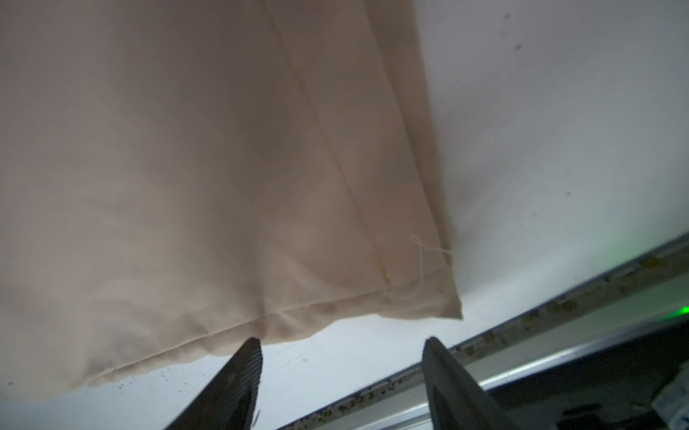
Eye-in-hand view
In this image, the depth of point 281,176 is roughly 8.0cm.
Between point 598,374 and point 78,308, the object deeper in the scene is point 78,308.
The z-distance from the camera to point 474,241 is 8.4cm.
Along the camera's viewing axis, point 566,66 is 5.7cm out.
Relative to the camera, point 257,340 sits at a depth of 9.0cm.
